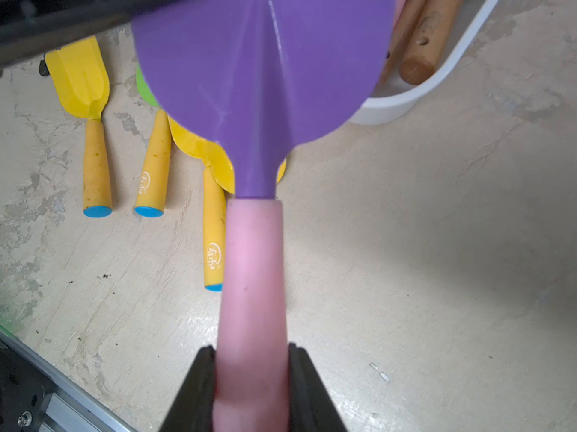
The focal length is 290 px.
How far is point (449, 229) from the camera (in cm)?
22.1
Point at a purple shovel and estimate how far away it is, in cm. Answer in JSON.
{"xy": [260, 61], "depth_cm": 8.3}
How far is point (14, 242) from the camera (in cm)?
34.8
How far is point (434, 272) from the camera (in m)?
0.220
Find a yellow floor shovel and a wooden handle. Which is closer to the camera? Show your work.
Yellow floor shovel: at (78, 88), depth ≈ 32.8 cm
Wooden handle: at (426, 47), depth ≈ 18.7 cm
Comparison: 18.7 < 32.8
Answer: wooden handle
